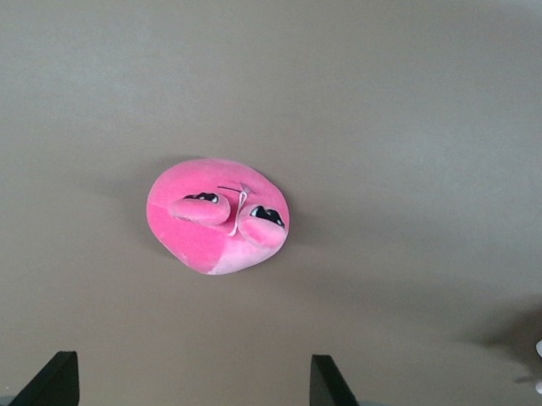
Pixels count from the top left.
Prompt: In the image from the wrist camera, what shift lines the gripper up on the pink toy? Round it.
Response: 0.01 m right, 0.04 m up.

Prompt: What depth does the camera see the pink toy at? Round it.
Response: 0.44 m.

